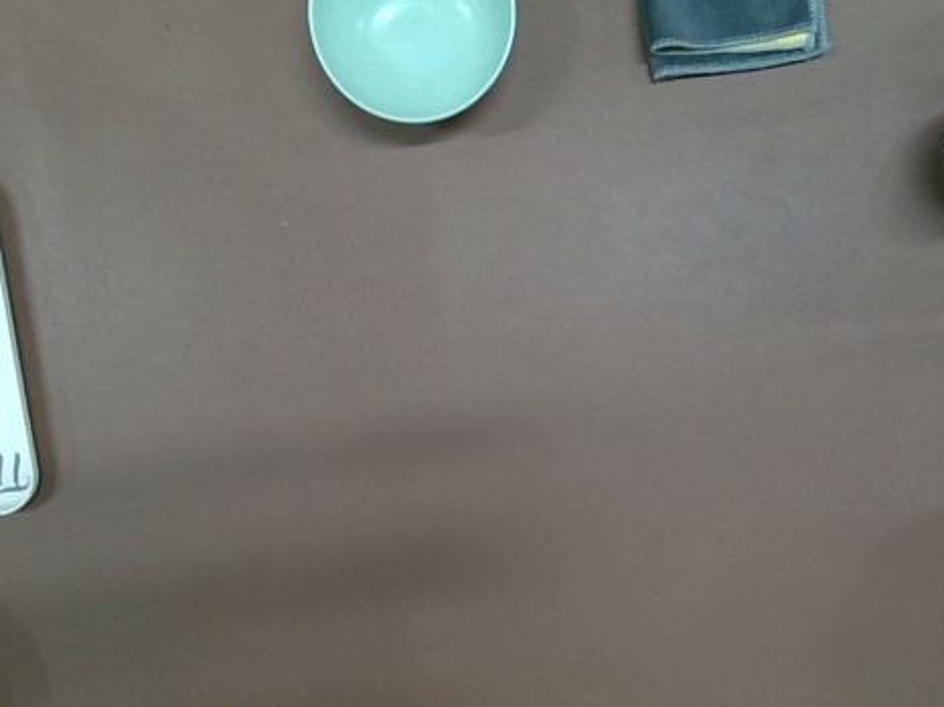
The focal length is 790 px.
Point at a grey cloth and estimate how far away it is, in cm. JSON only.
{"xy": [718, 15], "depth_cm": 52.9}
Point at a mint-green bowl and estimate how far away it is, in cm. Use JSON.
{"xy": [412, 31], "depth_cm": 54.2}
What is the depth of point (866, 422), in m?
0.58
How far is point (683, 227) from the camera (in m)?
0.57
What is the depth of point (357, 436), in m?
0.60
